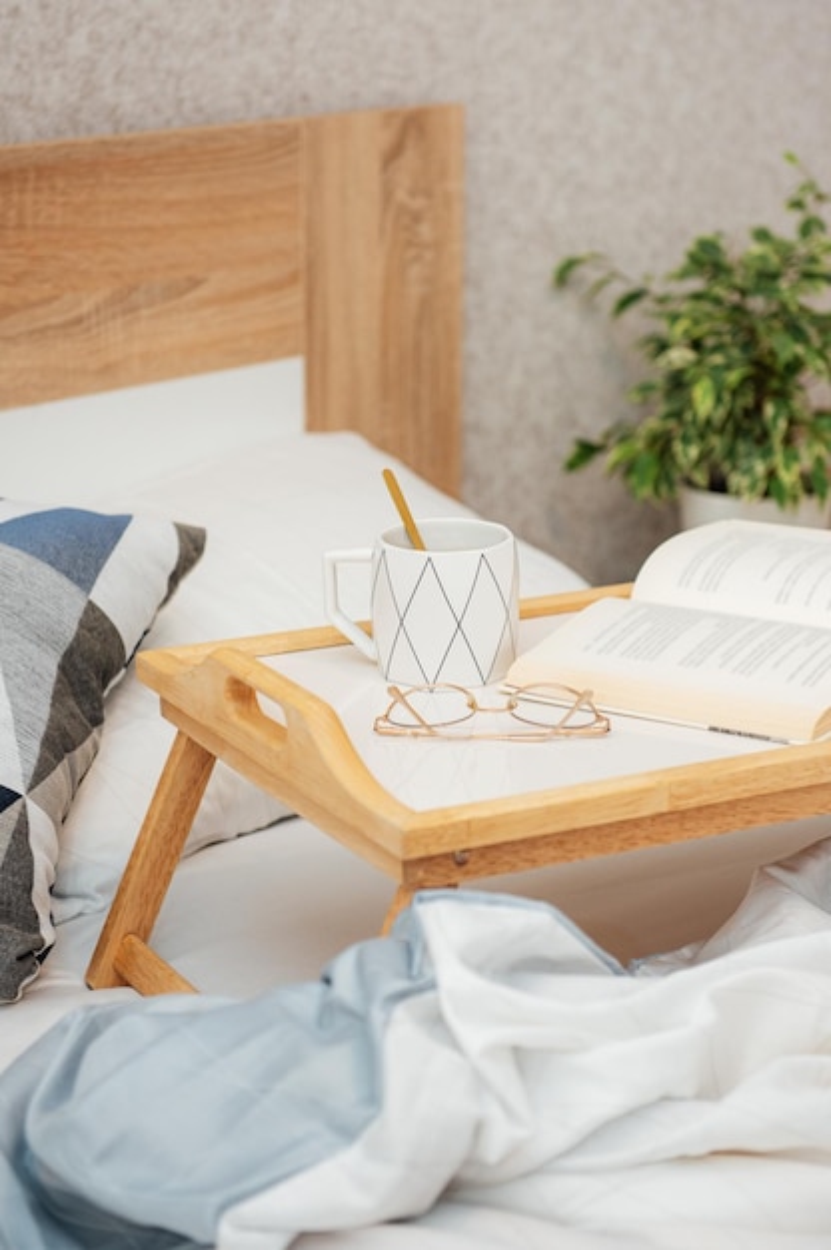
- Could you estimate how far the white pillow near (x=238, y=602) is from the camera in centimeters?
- around 221 cm
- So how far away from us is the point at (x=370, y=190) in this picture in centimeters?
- around 265 cm
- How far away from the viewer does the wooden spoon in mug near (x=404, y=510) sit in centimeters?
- around 181 cm
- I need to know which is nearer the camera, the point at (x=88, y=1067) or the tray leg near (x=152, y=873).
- the point at (x=88, y=1067)
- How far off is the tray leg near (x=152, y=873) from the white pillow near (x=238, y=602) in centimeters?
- around 38 cm
